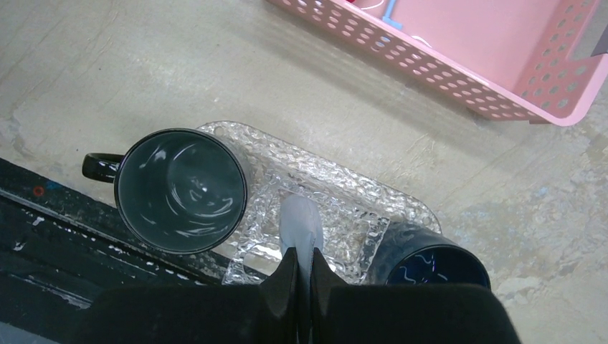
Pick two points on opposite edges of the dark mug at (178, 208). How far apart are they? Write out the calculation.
Actual size ≈ 8.7 cm
Endpoints: (154, 132), (193, 252)
Size in the image = sqrt((193 - 154)^2 + (252 - 132)^2) = 126 px
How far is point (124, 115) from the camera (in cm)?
29.3
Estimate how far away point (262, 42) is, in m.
0.296
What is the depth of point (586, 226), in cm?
34.4
